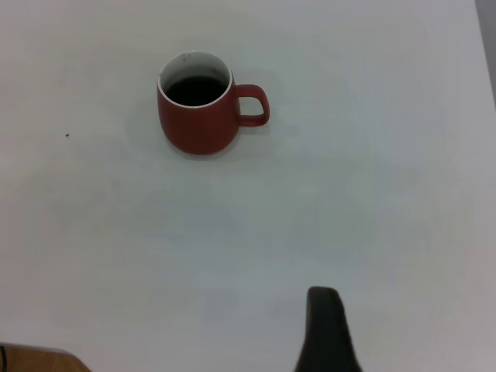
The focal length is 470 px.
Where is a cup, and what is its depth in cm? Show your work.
Position in the image: (200, 112)
Edges: (179, 55), (231, 141)
Apparent span = sqrt((231 - 179)^2 + (141 - 55)^2) = 100 px
Physical span: about 11.2 cm
Depth = focal length * physical span / apparent span = 470 * 11.2 / 100 = 52.6 cm
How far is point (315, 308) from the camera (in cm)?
11.1
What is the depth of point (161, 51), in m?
0.639
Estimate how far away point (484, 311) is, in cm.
47.7
